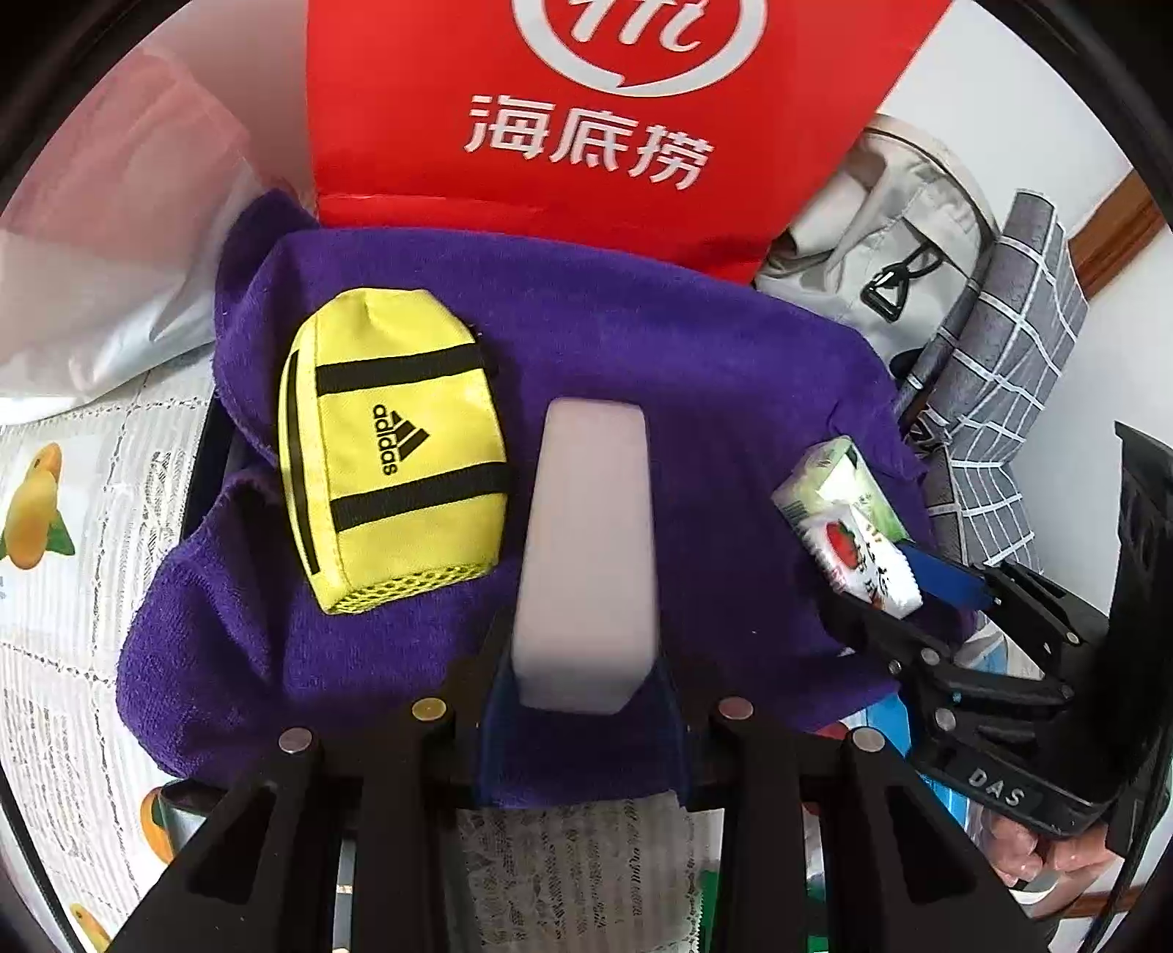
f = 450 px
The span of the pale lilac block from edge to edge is 0.030m.
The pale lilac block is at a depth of 0.103m.
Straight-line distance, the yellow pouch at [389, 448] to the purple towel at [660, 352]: 0.137m.
